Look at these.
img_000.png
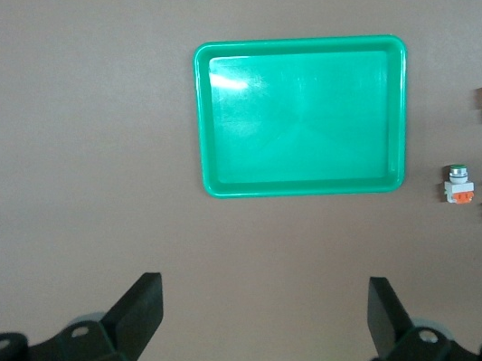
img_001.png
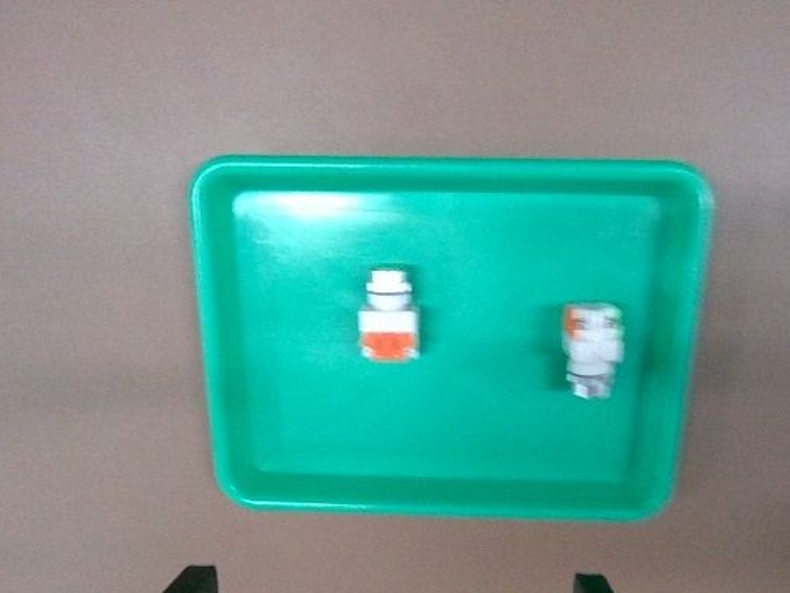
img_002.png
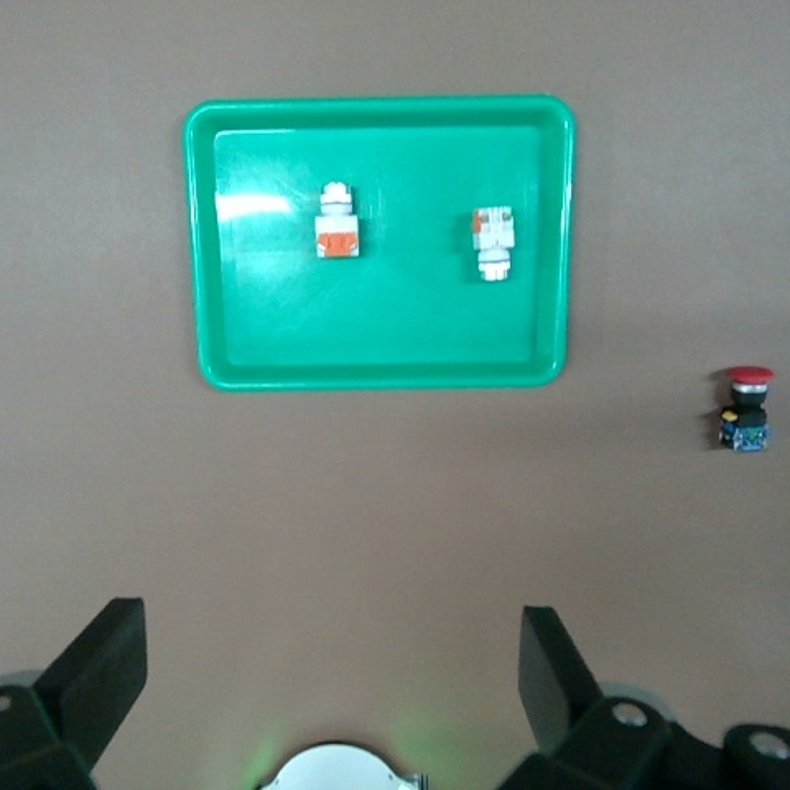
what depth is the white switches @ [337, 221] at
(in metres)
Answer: 0.55
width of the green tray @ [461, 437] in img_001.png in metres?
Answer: 0.34
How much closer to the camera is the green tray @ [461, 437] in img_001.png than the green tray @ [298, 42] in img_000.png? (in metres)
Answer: 0.09
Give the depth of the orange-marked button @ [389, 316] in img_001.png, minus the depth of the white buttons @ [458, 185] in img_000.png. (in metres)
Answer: -0.19
